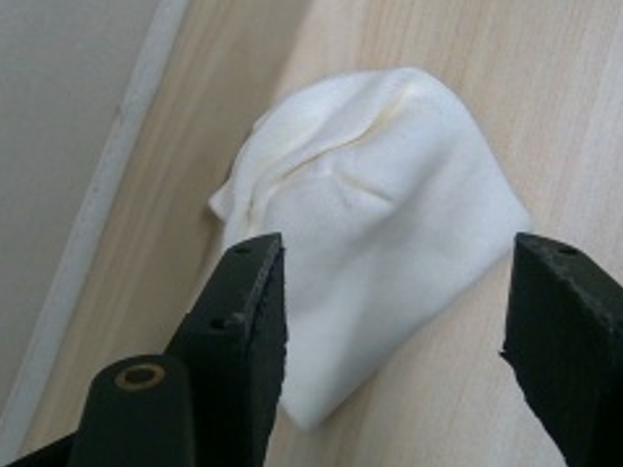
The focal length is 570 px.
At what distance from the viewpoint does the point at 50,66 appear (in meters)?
0.13

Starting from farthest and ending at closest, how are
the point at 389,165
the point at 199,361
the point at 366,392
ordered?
1. the point at 366,392
2. the point at 389,165
3. the point at 199,361

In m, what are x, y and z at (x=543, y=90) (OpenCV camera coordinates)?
(0.072, -0.044, 0.171)

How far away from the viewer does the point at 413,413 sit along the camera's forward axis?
0.537 feet

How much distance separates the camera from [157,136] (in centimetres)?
18.0

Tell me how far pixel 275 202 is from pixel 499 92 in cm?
8.3

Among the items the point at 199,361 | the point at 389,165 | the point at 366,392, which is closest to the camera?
the point at 199,361

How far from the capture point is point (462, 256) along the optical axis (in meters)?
0.16

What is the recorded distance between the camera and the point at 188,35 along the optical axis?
0.18 meters

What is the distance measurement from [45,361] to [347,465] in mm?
94

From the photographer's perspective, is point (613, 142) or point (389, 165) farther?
point (613, 142)

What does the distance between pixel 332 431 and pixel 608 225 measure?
0.337 feet

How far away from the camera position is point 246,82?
0.18 meters

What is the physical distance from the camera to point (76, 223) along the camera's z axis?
0.17 m

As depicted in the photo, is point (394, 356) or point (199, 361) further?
point (394, 356)

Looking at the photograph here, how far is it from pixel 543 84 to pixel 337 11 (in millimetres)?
68

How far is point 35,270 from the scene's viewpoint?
0.16m

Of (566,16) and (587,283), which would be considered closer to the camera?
(587,283)

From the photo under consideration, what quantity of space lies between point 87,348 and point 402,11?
14.2 centimetres

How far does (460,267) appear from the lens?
0.16 meters

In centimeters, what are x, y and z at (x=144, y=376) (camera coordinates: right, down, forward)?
(-2.0, 1.8, 7.1)

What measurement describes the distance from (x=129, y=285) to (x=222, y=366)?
11.1 centimetres

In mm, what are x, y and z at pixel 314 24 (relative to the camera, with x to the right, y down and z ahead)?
(1, -66, 179)
